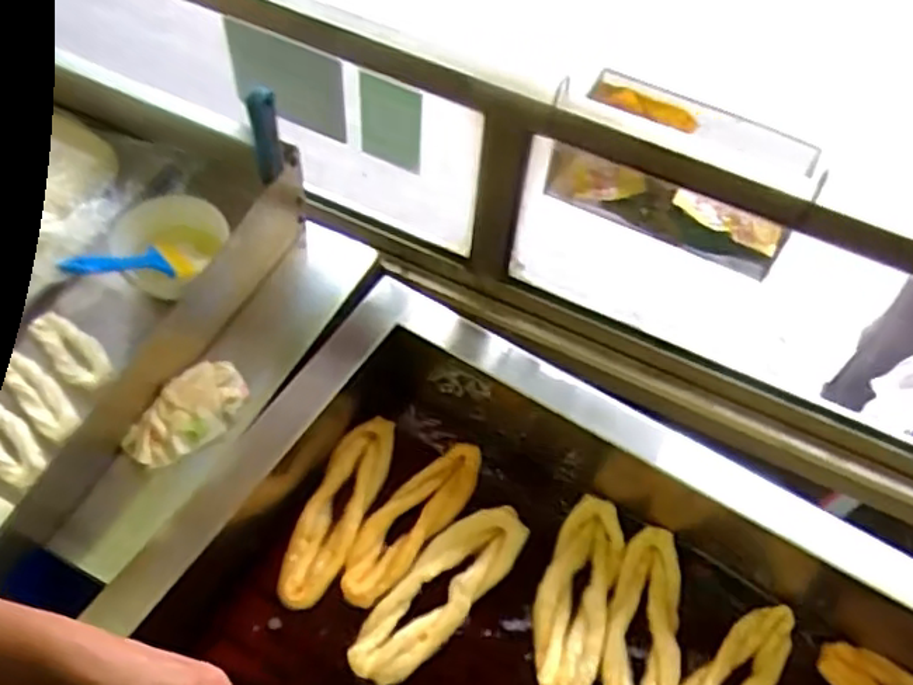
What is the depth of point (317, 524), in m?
0.98
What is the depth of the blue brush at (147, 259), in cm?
94.2
